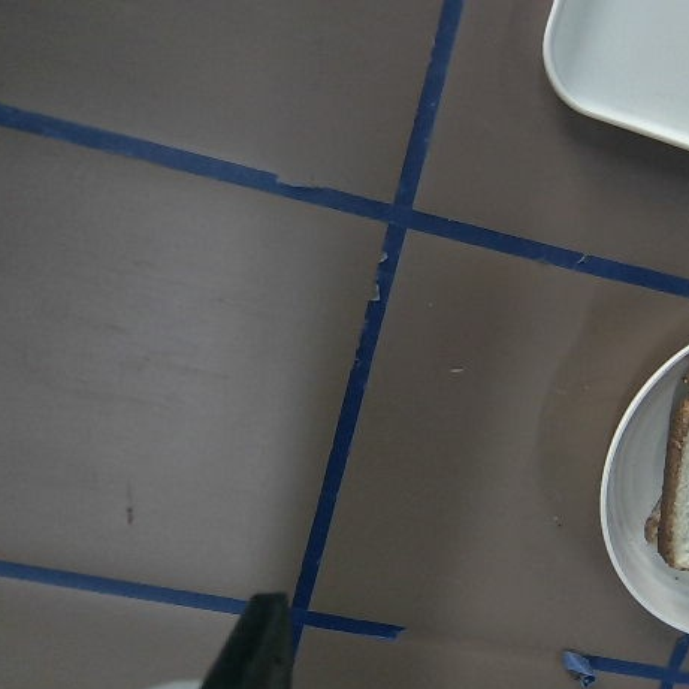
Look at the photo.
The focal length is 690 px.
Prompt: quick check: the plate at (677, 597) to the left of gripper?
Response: no

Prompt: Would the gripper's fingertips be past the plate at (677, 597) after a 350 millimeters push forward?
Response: yes

